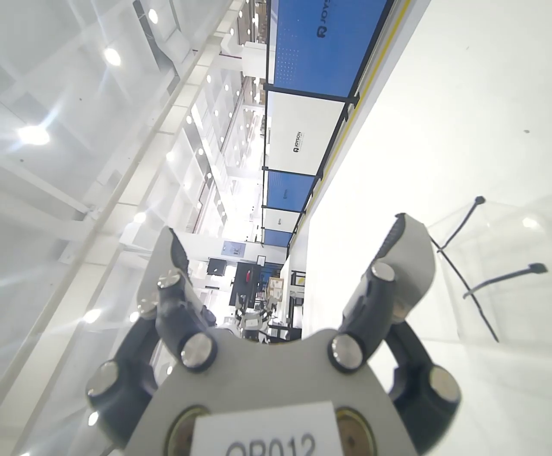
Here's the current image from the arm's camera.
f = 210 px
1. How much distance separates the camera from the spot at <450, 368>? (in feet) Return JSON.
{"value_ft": 0.6}
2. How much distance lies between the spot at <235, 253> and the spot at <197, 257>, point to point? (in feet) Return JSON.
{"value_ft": 3.9}
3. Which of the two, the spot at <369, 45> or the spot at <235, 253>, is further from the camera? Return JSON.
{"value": "spot at <235, 253>"}
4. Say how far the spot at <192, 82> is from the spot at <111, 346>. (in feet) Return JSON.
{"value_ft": 31.8}
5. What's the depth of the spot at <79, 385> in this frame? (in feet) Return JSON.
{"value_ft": 16.1}
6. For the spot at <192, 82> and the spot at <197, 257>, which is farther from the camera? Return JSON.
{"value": "spot at <192, 82>"}
